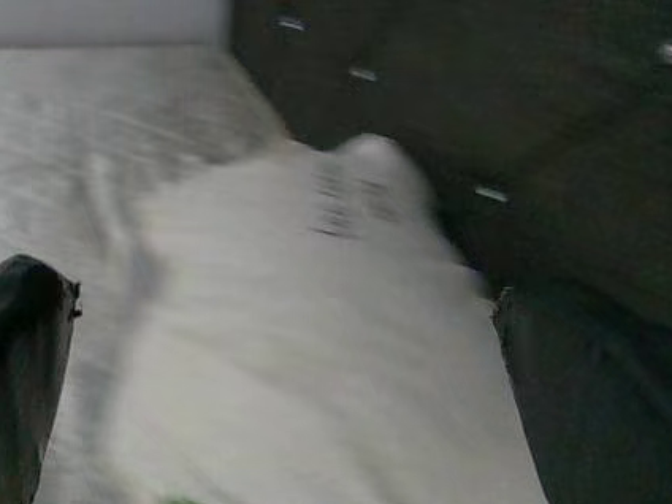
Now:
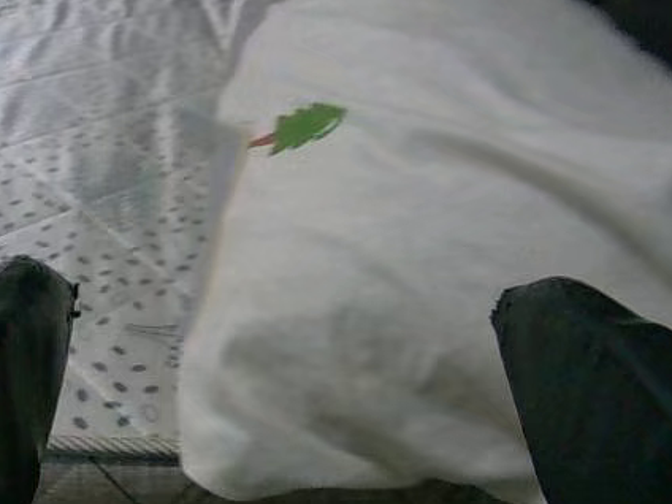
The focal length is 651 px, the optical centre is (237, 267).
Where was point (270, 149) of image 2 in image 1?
out of view
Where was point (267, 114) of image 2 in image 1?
[156, 487]
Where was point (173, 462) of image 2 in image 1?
out of view
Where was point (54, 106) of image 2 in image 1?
out of view
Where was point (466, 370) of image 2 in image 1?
out of view
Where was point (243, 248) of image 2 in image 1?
out of view
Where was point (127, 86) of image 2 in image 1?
hidden
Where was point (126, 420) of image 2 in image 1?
out of view
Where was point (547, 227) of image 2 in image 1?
out of view
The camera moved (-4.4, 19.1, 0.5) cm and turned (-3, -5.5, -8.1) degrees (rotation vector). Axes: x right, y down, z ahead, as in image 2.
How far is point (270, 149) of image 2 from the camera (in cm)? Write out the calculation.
Match in image 1: out of view, so can't triangulate
Depth by eye ~ 35.0 cm
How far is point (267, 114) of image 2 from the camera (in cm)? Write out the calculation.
Match in image 1: (156, 487)
Lens distortion: small
Without the rotation = (156, 487) rotated by (3, 5.5, 8.1) degrees = (192, 439)
Disparity in y = 439 - 114 = 325 px
Pixels from centre = 439 - 267 = 172 px
Depth = (focal length * move down - pixels from centre * move ahead) / disparity = (651 * 19.1 - 172 * 0.5) / 325 = (12434.1 - 86) / 325 = 12348.1 / 325 = 38.0 cm
